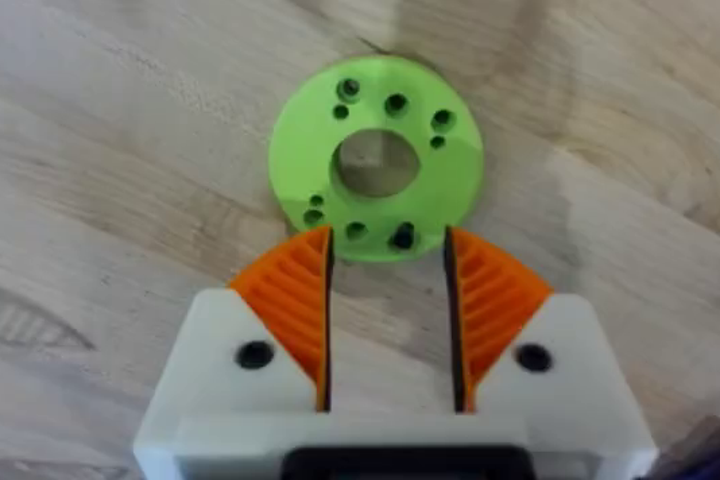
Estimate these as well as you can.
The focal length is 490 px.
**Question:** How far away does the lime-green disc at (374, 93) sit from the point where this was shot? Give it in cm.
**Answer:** 18.8 cm.

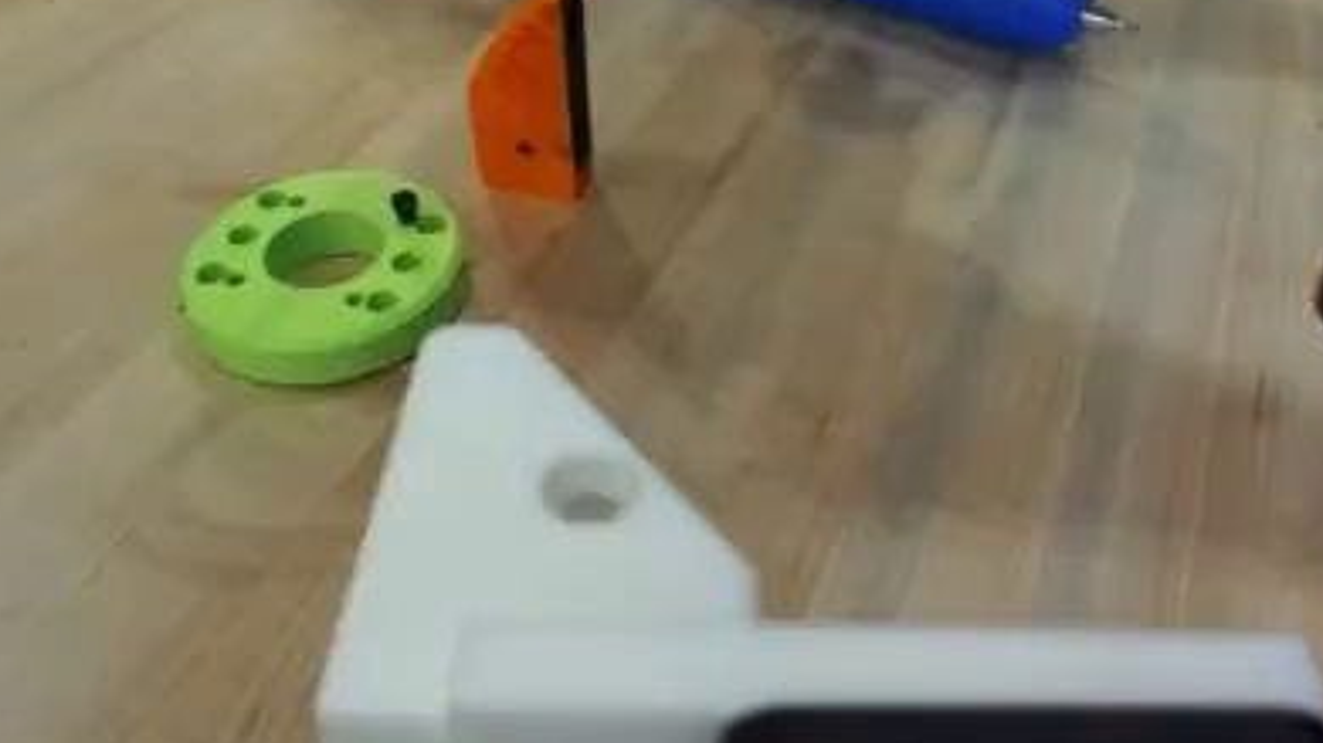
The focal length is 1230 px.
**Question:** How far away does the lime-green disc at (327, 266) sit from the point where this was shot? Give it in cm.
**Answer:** 42.2 cm.

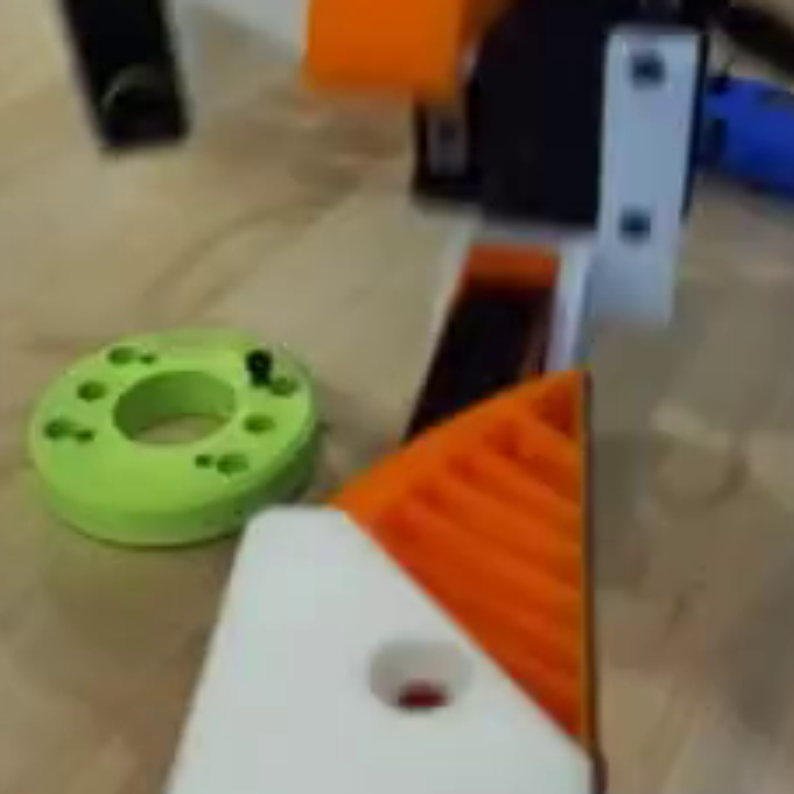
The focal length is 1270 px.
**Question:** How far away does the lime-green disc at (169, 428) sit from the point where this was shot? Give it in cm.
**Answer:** 42.4 cm.

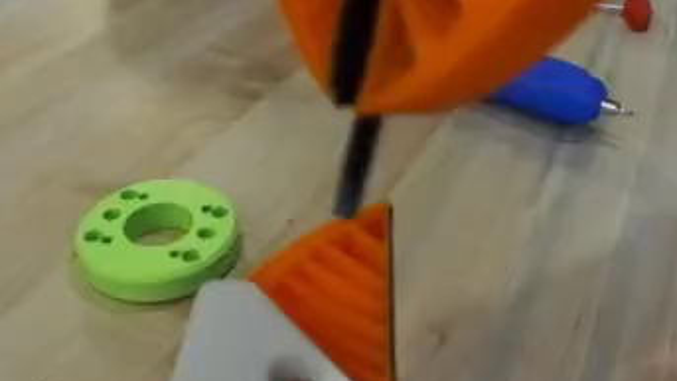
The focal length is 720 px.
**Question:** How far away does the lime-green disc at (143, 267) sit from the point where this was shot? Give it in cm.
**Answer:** 37.8 cm.

